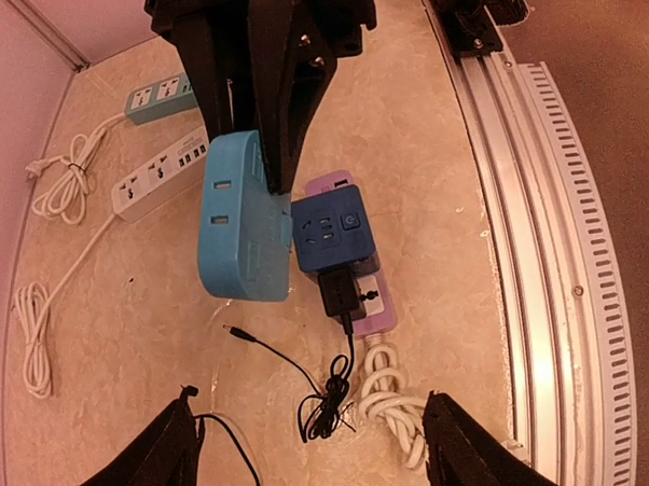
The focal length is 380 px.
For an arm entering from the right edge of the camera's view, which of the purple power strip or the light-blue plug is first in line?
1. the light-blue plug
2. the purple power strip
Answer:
2. the purple power strip
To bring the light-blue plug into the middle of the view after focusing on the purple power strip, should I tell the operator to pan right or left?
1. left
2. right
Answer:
1. left
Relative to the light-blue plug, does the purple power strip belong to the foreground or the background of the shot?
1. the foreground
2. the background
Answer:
2. the background
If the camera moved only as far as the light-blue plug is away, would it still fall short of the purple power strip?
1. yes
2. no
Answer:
1. yes
